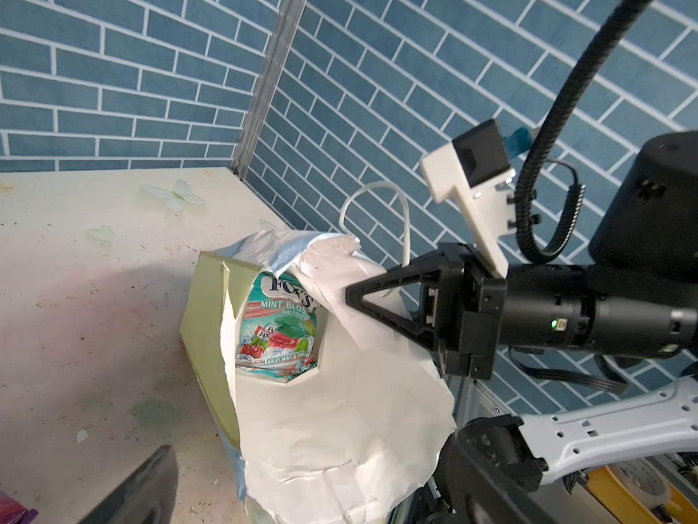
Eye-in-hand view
Input: Can you see whether the surface at column 181, row 342 or the surface at column 101, row 367 is farther from the camera? Answer in JSON.
Output: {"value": "surface at column 181, row 342"}
Input: How much distance separates the camera from the surface at column 152, row 124 in cm? Answer in JSON.
Output: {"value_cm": 56.2}
Input: Given the surface at column 121, row 415 and the surface at column 652, row 102, return the one farther from the camera. Answer in JSON.
Output: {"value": "surface at column 652, row 102"}
Input: How far into the scene is the surface at column 19, row 325, counting from the camera in cm? Answer in JSON.
Output: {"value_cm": 26.9}
Input: Give an estimate of the distance between the surface at column 121, row 415 and the surface at column 152, row 124. Measure in cm. Answer in JSON.
Output: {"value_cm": 52.6}
Input: So how far is the surface at column 181, row 342 from the surface at column 652, row 102 in cm? Answer in JSON.
Output: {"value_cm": 73.5}
